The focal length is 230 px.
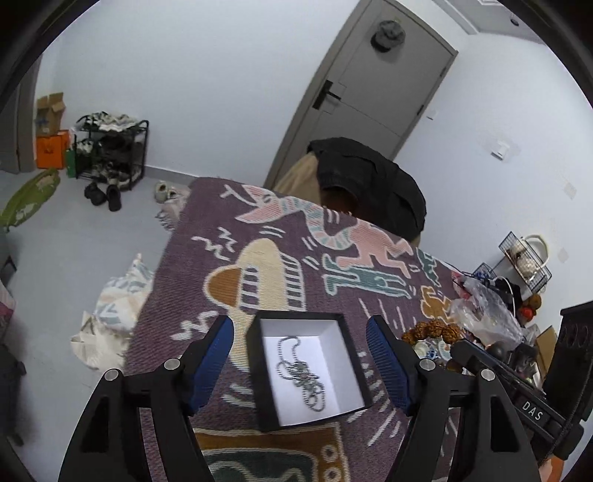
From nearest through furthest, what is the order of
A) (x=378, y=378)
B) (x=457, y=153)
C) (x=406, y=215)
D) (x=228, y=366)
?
(x=228, y=366)
(x=378, y=378)
(x=406, y=215)
(x=457, y=153)

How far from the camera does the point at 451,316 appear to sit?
1.547 feet

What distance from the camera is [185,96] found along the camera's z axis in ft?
3.699

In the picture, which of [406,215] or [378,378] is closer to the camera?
[378,378]

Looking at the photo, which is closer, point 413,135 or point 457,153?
point 457,153

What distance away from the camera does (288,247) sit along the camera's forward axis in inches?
15.75

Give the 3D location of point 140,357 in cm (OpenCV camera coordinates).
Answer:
(-15.1, 9.6, 16.5)

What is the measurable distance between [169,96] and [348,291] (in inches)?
66.09

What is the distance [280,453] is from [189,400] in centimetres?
17.4

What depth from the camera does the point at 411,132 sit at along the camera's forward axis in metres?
1.480

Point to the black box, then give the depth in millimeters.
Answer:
(355,365), 221 millimeters

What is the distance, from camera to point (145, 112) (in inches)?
43.93

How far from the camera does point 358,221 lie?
1.684 feet

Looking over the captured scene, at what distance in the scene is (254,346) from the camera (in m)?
0.212

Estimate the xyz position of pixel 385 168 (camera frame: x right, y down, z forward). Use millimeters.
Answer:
(298, -305, 702)

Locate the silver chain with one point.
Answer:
[301, 373]

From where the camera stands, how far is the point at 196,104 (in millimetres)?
1191

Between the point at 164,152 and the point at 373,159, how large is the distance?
1529 millimetres

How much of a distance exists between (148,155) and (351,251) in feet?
5.698
